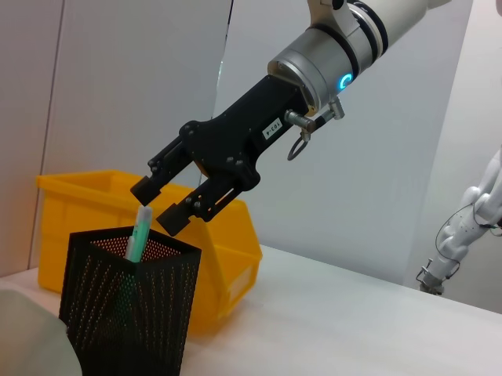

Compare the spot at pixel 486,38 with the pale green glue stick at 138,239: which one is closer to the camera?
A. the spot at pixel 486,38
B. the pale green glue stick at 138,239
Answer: B
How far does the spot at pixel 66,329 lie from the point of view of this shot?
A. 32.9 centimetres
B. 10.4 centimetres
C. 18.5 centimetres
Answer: A
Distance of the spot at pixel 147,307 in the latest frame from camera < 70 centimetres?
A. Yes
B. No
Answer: A
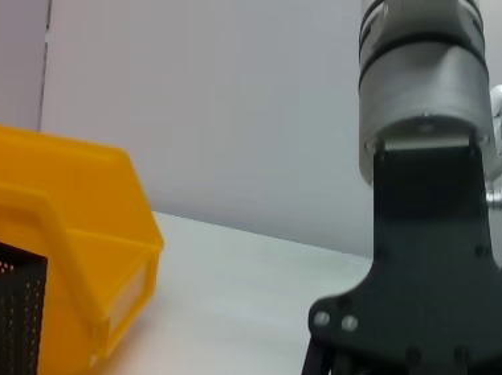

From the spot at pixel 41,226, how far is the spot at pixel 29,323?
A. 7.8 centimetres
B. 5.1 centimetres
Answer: A
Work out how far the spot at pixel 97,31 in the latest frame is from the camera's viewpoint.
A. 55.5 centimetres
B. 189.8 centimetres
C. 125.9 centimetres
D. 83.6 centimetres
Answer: D
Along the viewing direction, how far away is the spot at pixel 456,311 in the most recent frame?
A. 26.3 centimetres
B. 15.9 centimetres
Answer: A
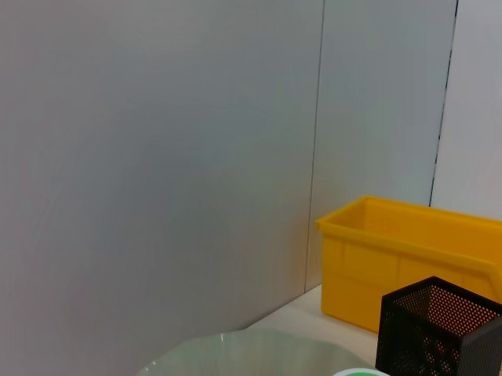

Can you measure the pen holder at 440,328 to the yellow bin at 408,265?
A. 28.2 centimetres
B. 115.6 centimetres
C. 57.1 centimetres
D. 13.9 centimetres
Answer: D
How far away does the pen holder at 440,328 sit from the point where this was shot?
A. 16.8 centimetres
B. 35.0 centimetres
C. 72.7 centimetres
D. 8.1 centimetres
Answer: B
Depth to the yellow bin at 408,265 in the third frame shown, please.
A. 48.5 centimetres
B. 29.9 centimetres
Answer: A
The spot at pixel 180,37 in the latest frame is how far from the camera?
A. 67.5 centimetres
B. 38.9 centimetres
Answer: B
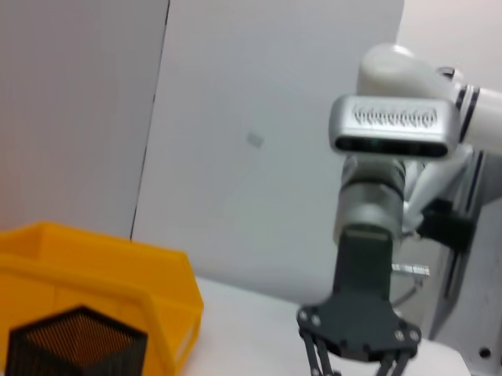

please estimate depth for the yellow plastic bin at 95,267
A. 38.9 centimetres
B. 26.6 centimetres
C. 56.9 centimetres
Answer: C
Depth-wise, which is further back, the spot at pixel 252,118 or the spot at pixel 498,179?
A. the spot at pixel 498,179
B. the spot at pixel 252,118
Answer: A
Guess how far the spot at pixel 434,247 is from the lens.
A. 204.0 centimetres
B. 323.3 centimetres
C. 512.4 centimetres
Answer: A
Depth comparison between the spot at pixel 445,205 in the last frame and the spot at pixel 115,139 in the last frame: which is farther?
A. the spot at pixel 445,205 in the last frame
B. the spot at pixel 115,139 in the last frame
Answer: A
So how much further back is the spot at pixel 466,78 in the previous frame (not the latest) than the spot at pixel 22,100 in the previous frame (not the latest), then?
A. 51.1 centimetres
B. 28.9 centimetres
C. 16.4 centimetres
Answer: A
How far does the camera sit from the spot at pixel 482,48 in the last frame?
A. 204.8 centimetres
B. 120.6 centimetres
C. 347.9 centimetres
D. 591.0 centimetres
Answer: A
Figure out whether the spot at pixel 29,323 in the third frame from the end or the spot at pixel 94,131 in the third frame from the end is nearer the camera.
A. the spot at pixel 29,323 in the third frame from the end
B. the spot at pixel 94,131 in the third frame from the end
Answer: A
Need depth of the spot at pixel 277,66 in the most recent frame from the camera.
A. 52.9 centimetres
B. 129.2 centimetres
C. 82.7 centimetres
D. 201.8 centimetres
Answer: C
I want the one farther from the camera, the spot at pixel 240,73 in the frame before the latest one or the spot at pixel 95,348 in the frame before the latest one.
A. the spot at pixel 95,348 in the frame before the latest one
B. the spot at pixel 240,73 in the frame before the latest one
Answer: B
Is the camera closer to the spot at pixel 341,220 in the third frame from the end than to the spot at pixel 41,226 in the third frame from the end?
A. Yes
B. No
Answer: B
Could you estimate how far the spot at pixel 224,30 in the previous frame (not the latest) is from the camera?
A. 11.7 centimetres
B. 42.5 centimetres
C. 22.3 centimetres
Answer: B
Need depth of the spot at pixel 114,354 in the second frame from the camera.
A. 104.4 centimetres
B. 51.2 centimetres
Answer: B
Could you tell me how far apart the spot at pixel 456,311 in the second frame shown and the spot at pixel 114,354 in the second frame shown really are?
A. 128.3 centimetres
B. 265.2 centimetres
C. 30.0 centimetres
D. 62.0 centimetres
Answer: C
